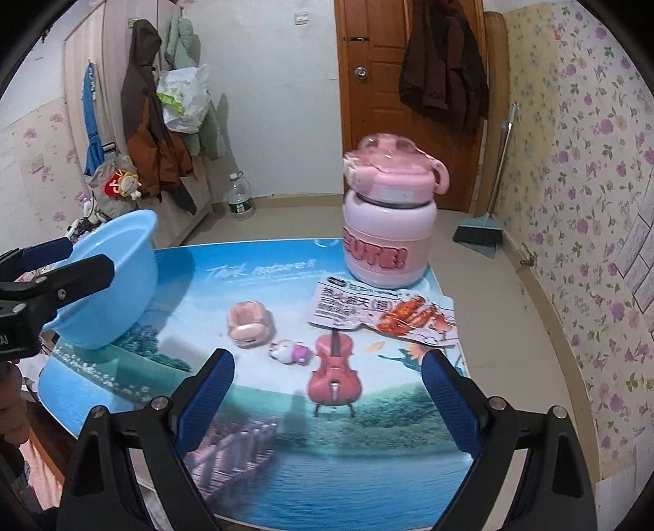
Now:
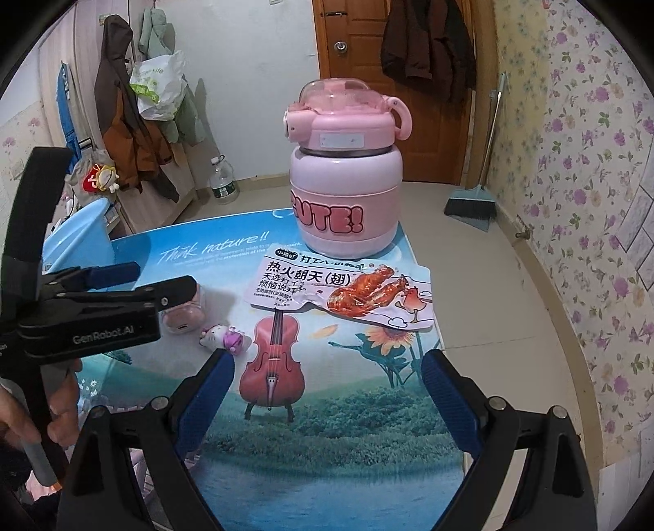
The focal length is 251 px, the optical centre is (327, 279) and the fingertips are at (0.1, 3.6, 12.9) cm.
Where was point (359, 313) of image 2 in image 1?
[402, 333]
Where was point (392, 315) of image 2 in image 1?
[426, 335]
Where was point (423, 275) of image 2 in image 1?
[448, 303]
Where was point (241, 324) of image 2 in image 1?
[303, 339]
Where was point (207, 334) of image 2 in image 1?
[278, 347]
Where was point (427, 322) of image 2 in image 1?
[452, 340]
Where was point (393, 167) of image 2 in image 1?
[431, 217]
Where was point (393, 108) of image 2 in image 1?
[435, 168]
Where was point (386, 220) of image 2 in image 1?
[421, 259]
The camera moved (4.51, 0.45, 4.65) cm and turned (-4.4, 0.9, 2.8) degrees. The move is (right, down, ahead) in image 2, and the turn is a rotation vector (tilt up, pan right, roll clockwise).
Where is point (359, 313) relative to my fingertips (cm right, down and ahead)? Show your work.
Match in image 1: (402, 333)
Lens distortion: too large to triangulate
Depth ≈ 18.4 cm
Right of the camera = (x - centre x) × depth / focal length = (359 - 327) × 18.4 / 251 = 2.3 cm
Down from the camera = (y - centre y) × depth / focal length = (313 - 279) × 18.4 / 251 = 2.5 cm
From the fingertips = (right, down, depth) - fingertips = (2.3, 2.5, 18.4) - (0.1, 3.6, 12.9) = (2.2, -1.1, 5.5) cm
If I closed now, would that point be between the fingertips? no
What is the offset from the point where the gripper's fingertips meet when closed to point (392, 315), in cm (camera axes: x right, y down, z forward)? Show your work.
Match in image 1: (426, 335)
Lens distortion: too large to triangulate
Depth ≈ 18.1 cm
Right of the camera ≈ 4.8 cm
Down from the camera ≈ 2.7 cm
From the fingertips = (right, down, depth) - fingertips = (4.8, 2.7, 18.1) - (0.1, 3.6, 12.9) = (4.7, -0.9, 5.2) cm
If I closed now, would that point be between the fingertips? no
